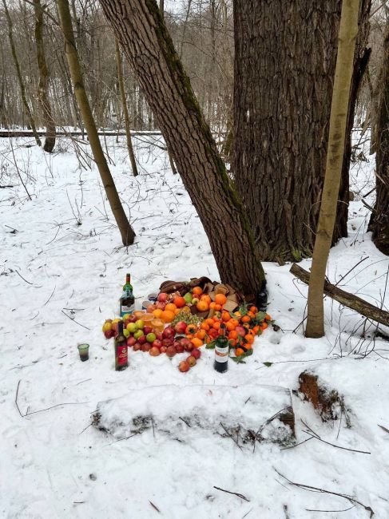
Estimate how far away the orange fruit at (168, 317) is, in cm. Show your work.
Endpoints: (159, 317), (174, 317)
Actual size ≈ 14.6 cm
Size in pixels = 174 - 159 = 15 px
Focal length ≈ 320 px
Distance = focal length * actual size / size in pixels = 320 * 14.6 / 15 = 311.5 cm
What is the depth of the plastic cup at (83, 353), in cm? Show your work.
Endpoints: (83, 343), (83, 362)
Actual size ≈ 16.3 cm
Size in pixels = 362 - 343 = 19 px
Distance = focal length * actual size / size in pixels = 320 * 16.3 / 19 = 274.5 cm
